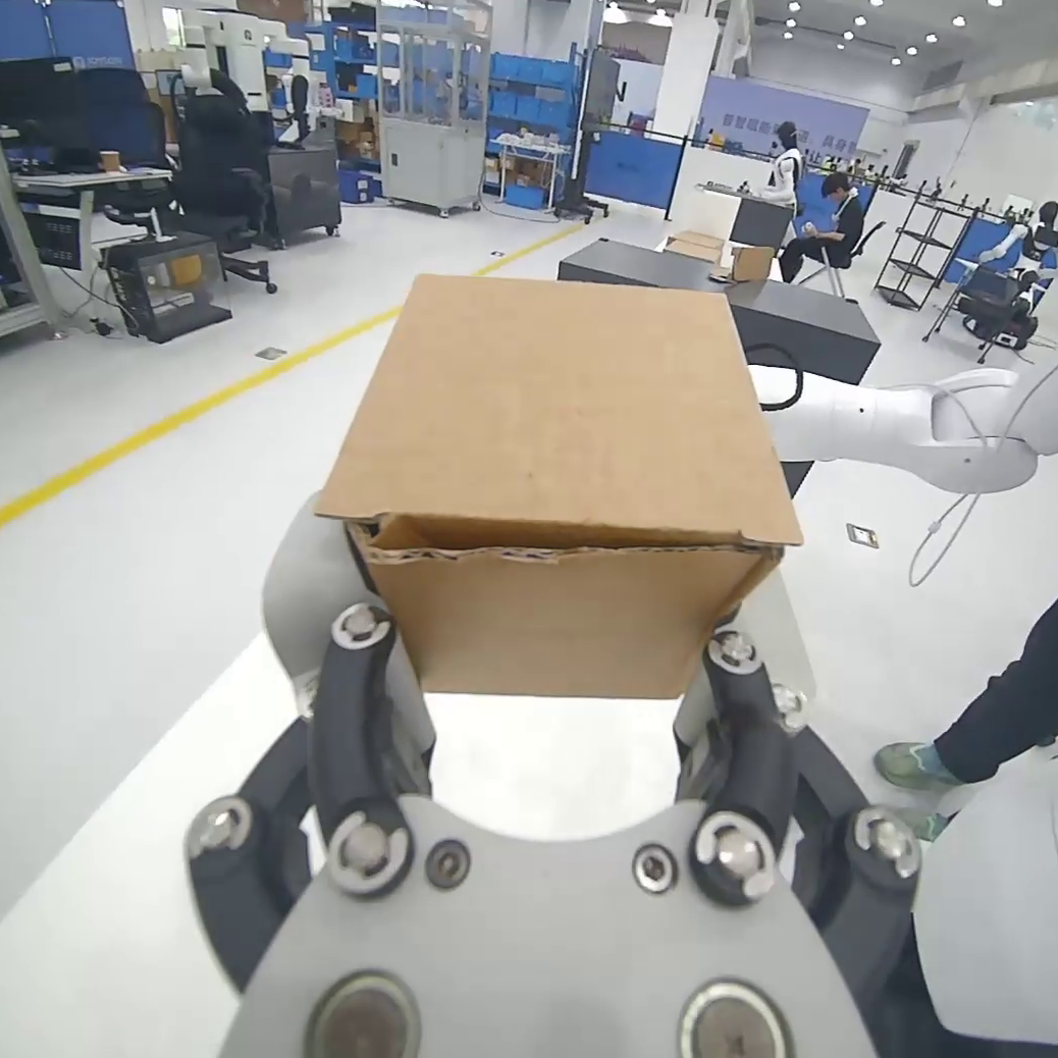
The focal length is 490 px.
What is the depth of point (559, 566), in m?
0.08
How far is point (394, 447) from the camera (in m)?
0.09
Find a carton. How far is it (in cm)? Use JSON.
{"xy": [551, 491], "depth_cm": 8.2}
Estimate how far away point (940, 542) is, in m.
2.06
